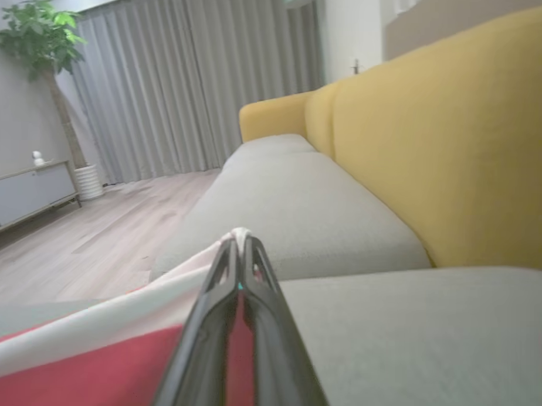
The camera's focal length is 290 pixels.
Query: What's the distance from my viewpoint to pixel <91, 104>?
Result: 11.5 feet.
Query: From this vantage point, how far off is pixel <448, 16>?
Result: 3.3 feet.
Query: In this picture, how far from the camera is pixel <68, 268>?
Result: 4.7 feet.
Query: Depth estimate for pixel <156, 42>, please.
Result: 10.9 feet.
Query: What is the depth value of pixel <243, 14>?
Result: 10.8 feet.
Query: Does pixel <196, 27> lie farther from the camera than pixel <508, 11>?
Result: Yes.
